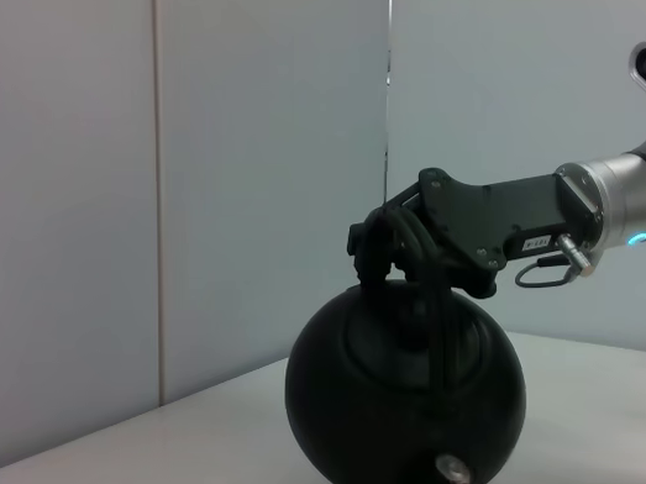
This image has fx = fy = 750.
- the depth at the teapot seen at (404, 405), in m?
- roughly 0.35 m
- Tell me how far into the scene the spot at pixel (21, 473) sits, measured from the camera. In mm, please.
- roughly 498 mm
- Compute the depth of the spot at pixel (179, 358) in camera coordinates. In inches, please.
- roughly 26 in
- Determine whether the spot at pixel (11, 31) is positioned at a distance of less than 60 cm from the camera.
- yes
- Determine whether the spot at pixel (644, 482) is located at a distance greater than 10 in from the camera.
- yes
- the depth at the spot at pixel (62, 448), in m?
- roughly 0.54 m
